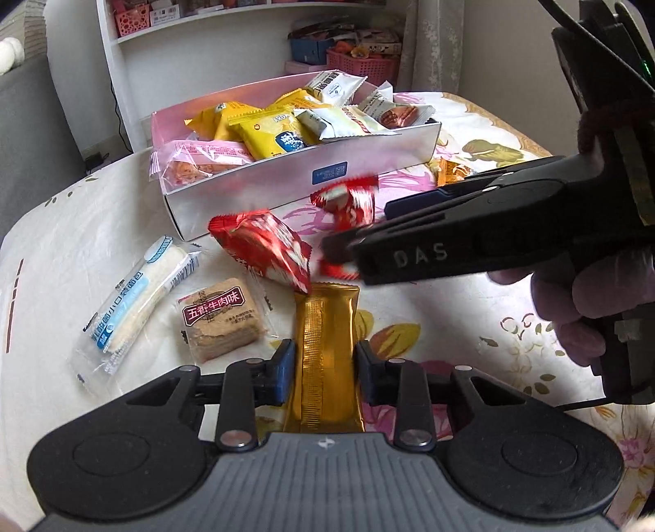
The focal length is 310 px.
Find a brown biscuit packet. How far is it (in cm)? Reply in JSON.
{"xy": [221, 319], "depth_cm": 15.5}
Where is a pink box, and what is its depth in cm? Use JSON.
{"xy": [254, 201], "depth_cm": 21.6}
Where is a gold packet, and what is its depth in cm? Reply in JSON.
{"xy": [325, 327], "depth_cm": 14.0}
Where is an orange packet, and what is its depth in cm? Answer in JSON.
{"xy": [452, 169], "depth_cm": 26.0}
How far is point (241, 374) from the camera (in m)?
0.090
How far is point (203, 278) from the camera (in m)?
0.192
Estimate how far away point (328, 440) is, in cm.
6.1
